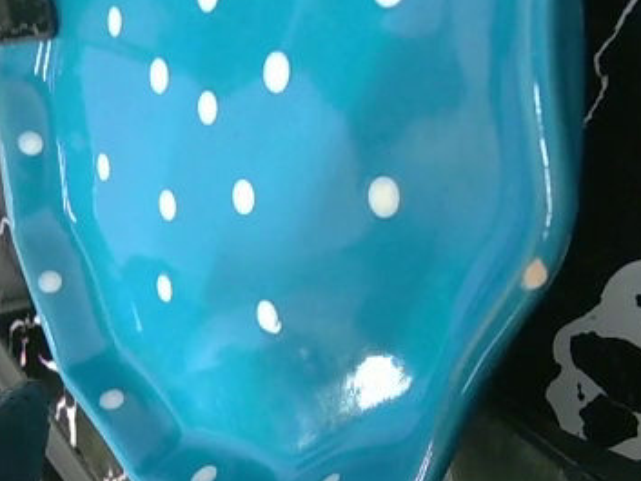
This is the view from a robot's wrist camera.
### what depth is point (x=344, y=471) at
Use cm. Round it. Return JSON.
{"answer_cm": 15}

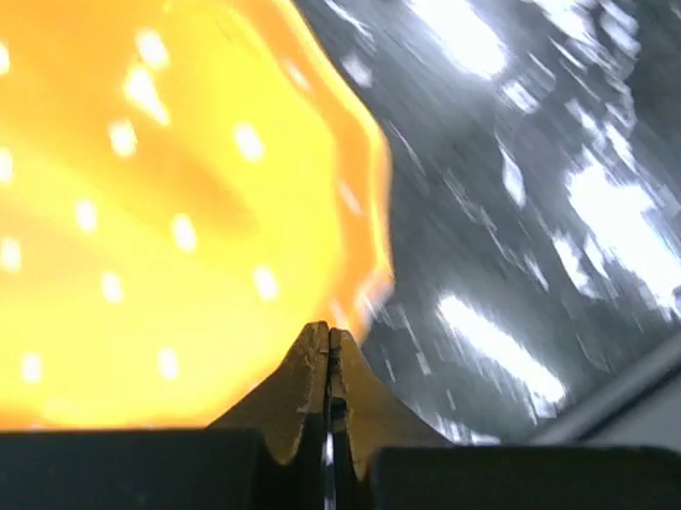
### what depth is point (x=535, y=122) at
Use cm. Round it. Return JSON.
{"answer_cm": 20}

